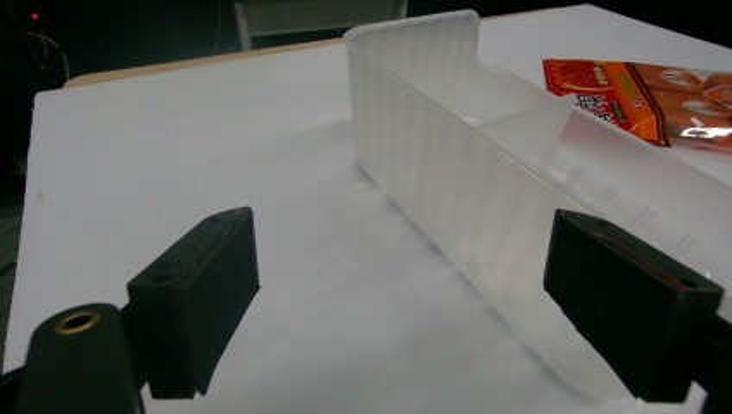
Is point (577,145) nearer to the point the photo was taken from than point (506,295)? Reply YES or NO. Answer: NO
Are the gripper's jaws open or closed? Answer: The gripper's jaws are open, with a wide gap between them.
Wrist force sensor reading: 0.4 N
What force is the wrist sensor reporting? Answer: The wrist sensor is reporting a force of 0.4 N.
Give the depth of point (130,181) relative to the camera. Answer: 26.4 cm
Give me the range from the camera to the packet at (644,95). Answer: 35.6 cm
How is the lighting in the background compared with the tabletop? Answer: The background is very dark, while the tabletop is much brighter.
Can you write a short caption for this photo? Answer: A robot gripper reaches over a white table holding a translucent plastic bin and a colourful food packet.
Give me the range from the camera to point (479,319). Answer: 19.8 cm
